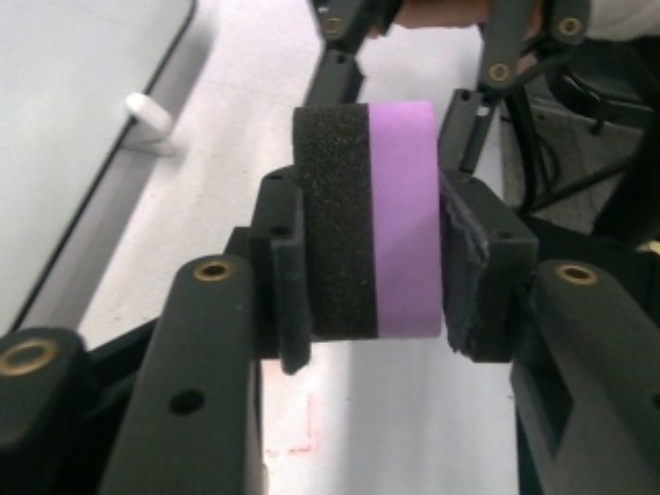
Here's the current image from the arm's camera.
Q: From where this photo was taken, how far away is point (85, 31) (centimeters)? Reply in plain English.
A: In camera coordinates, point (85, 31) has a depth of 20.2 centimeters.
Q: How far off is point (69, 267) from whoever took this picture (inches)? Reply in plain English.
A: Looking through the camera, point (69, 267) is about 8.0 inches away.
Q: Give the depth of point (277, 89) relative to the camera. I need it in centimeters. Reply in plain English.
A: The range from the camera to point (277, 89) is 27.7 centimeters.
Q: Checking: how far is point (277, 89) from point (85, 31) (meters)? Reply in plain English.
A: From point (277, 89) to point (85, 31) it is 0.108 meters.
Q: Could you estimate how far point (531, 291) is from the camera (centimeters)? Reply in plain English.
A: Point (531, 291) has a depth from the camera of 8.3 centimeters.
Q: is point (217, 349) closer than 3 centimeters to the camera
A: No
